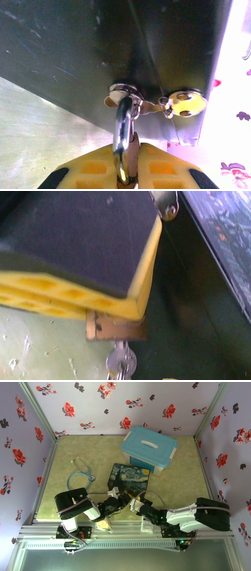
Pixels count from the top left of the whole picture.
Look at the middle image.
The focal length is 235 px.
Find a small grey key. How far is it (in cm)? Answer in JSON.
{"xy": [121, 361], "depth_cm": 14.4}
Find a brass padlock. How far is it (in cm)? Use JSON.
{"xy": [115, 327], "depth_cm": 9.6}
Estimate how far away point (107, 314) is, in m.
0.091
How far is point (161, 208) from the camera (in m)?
0.107
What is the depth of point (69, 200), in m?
0.051
